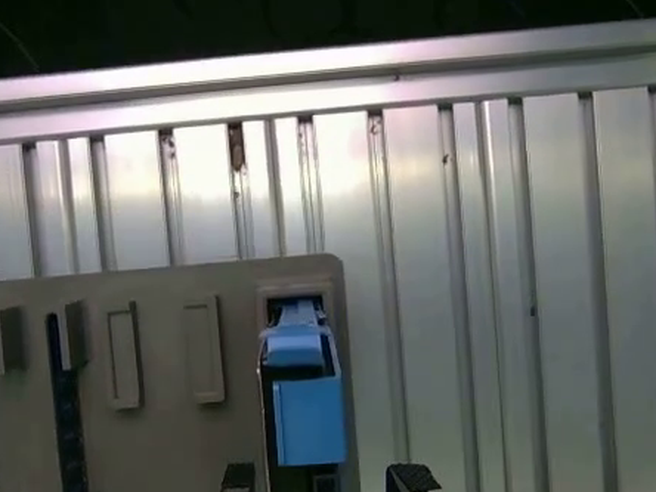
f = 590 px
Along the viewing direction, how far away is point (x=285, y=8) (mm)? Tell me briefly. From the viewpoint of this photo, point (x=285, y=8) is 1096 millimetres away.
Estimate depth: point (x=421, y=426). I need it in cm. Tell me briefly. The camera sees point (x=421, y=426) at a depth of 34.1 centimetres.
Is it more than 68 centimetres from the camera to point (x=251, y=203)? No.
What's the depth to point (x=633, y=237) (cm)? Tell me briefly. The z-distance from the camera to point (x=633, y=237) is 34.8 centimetres.
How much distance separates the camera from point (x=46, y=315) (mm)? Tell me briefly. From the viewpoint of this photo, point (x=46, y=315) is 297 millimetres away.
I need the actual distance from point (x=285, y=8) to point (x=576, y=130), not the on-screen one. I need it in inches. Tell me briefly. The distance of point (x=285, y=8) from point (x=576, y=130) is about 34.2 inches.
